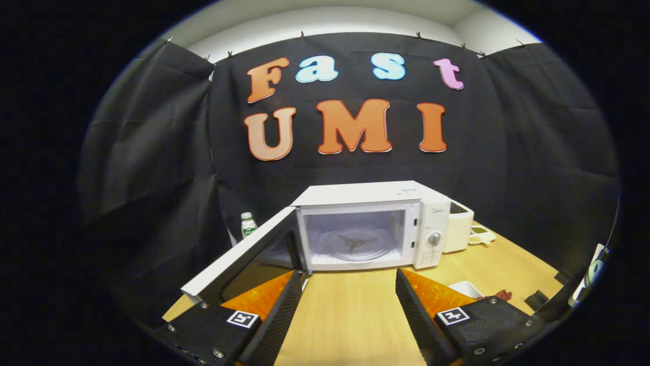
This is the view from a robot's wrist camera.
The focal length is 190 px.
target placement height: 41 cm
Question: What's the camera's distance to the surface at x=319, y=85?
Answer: 0.83 m.

Question: Which is the far one, the wooden table at x=351, y=320 or the white boxy appliance at x=457, y=226?
Answer: The white boxy appliance.

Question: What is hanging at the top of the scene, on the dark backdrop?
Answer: Large colourful letters

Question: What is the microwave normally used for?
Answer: It is used to heat or cook food.

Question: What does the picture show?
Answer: A two-fingered gripper faces a white appliance with its door open on a wooden table, with black curtains and colourful letters behind.

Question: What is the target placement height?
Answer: 41 cm

Question: Camera-wise, the point at x=481, y=235 or the round knob at x=433, y=238, which is closer?
Answer: The round knob.

Question: If I'm looking through this camera, how far away is the point at x=466, y=289?
Answer: 0.27 m.

